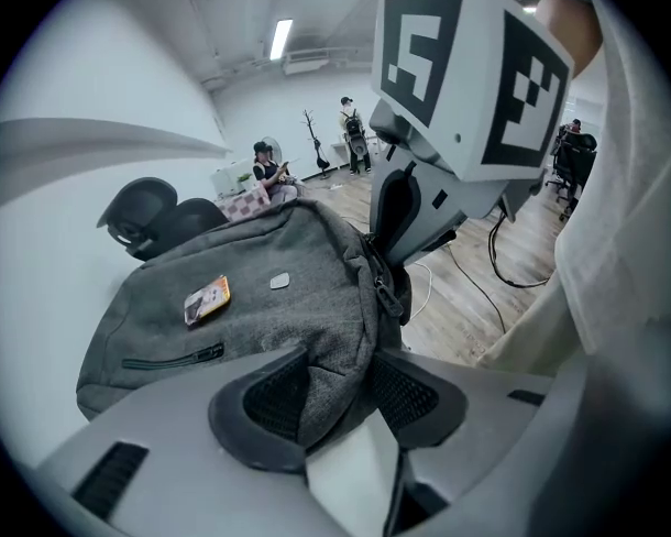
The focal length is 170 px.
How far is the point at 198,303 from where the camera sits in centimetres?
14.5

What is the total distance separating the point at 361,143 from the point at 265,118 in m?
2.366

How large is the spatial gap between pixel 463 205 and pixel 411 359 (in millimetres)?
87

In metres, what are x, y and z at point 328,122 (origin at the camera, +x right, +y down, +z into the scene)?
(-0.202, -3.832, 3.526)

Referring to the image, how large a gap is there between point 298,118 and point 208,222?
14.823 ft

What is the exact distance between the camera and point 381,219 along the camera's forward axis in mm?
150

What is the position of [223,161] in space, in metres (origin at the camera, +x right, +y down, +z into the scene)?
(-2.110, -2.016, 2.467)

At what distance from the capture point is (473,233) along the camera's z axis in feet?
4.093

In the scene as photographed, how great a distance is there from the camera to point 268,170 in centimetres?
186.4

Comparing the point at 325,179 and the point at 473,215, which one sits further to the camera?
the point at 325,179

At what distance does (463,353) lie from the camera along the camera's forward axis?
0.668 meters

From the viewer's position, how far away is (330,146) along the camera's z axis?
12.845 feet

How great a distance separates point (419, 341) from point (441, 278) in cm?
48.7

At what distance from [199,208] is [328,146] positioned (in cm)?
469.6

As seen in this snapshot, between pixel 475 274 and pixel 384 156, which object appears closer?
pixel 384 156

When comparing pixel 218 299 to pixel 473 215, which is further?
pixel 218 299

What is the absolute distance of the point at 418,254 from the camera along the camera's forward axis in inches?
5.01

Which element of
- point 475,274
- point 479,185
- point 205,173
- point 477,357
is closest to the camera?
point 479,185

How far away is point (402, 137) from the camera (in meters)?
0.080

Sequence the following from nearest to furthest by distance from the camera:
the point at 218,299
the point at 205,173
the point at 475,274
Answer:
the point at 218,299, the point at 475,274, the point at 205,173

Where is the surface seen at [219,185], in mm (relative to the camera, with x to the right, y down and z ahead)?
(-1164, -829, 1368)

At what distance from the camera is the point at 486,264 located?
0.988 meters

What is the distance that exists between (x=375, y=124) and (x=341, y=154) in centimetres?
505.7
